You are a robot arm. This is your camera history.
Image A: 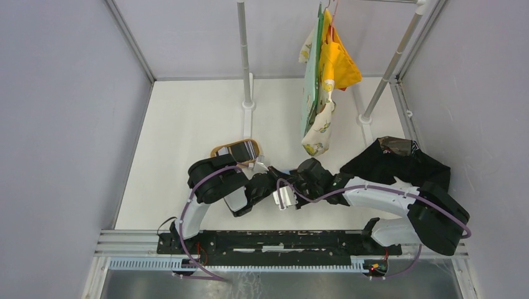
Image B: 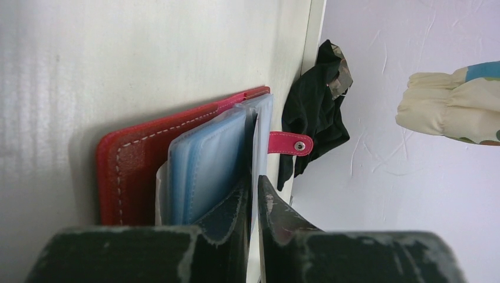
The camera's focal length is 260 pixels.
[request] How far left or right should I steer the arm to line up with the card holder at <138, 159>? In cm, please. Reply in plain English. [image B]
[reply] About 3.0 cm to the left, I think.
